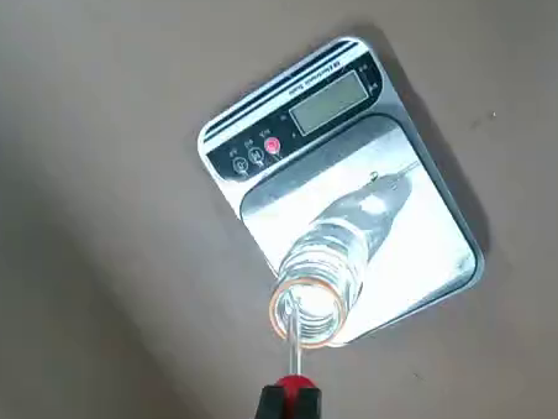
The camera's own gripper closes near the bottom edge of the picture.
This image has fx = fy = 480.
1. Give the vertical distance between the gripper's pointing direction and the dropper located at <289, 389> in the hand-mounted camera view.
Up by 0.011 m
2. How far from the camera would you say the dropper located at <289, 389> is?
0.145 m
